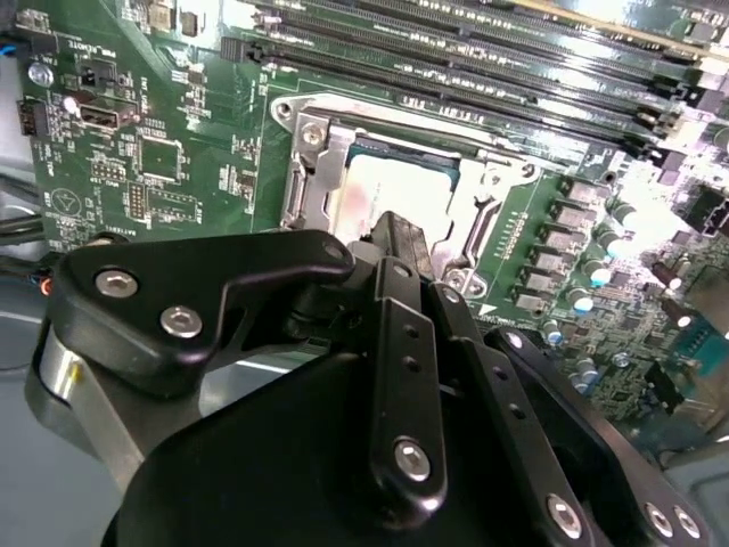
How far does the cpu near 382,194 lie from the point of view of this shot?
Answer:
6.8 in
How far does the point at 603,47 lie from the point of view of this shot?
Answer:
5.8 in
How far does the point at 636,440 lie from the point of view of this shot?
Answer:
9.4 in
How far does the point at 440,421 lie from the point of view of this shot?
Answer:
2.9 in
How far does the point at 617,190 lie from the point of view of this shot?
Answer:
6.9 in
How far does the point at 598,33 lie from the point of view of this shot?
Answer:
5.8 in
